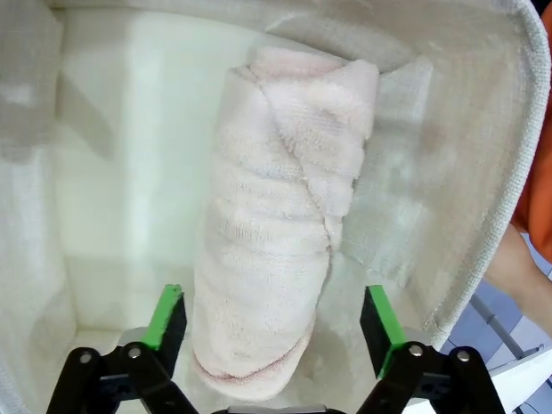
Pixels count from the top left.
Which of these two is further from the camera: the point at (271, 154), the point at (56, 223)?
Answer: the point at (56, 223)
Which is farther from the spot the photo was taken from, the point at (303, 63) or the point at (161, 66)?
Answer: the point at (161, 66)
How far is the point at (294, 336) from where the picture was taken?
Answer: 6.4 in
